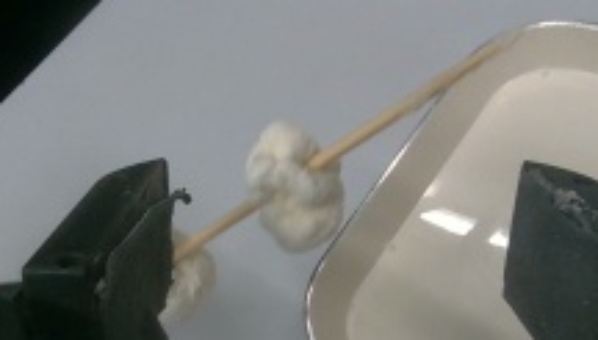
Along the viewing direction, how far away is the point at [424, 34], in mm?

Roughly 275 millimeters

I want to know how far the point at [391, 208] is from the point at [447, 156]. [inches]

Roughly 1.2 inches

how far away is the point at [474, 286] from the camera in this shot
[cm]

Roughly 19.5 centimeters

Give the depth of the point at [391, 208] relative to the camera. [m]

Roughly 0.216 meters

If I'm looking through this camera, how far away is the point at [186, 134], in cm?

Roughly 30.7 centimeters

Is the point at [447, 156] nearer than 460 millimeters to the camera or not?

Yes

